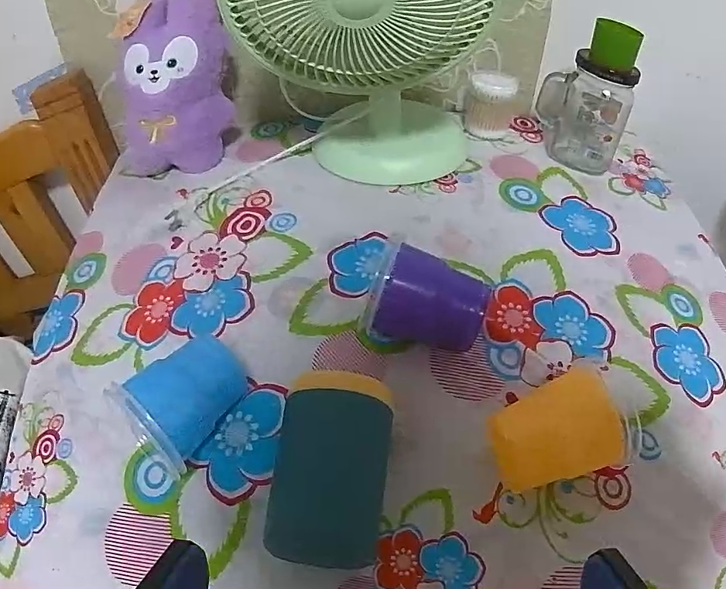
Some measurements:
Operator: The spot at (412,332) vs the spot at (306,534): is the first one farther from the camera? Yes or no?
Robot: Yes.
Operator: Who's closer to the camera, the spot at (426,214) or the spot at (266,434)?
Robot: For the spot at (426,214) versus the spot at (266,434), closer to the camera is the spot at (266,434).
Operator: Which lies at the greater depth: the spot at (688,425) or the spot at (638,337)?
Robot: Of the spot at (688,425) and the spot at (638,337), the one with the larger depth is the spot at (638,337).
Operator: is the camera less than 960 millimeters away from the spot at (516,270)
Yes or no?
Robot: Yes.
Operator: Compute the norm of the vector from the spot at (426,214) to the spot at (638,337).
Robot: The real-world distance between the spot at (426,214) and the spot at (638,337) is approximately 228 millimeters.
